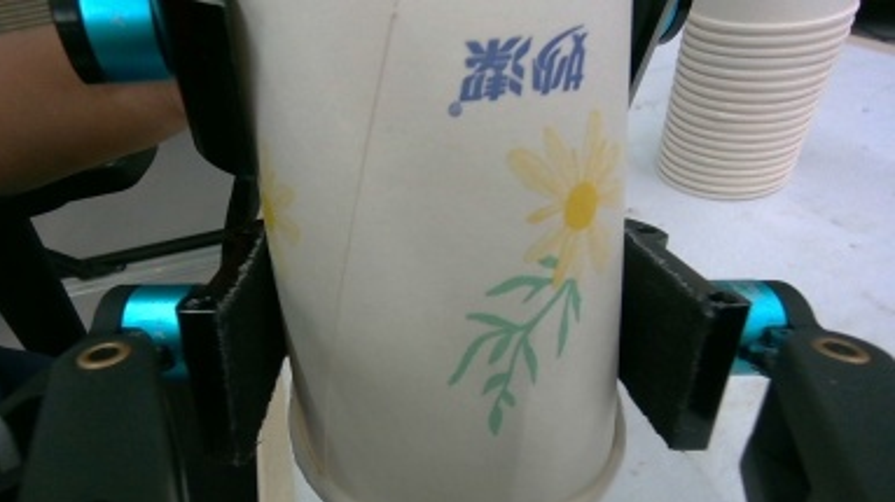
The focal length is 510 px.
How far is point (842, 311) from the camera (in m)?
0.22
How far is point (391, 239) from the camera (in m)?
0.07
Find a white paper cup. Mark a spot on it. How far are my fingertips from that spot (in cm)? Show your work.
Where the fingertips would meet: pixel (439, 309), depth ~ 11.2 cm
White paper cup: pixel (442, 166), depth ~ 6.7 cm
Forward = object depth - fingertip depth = 6.7 - 11.2 = -4.5 cm
Right of the fingertips ~ -0.3 cm
Down from the fingertips ~ -2.1 cm
Distance = sqrt(forward**2 + right**2 + down**2) = sqrt((-4.5)**2 + (-0.3)**2 + (-2.1)**2) = 5.0 cm
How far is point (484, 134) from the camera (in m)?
0.07
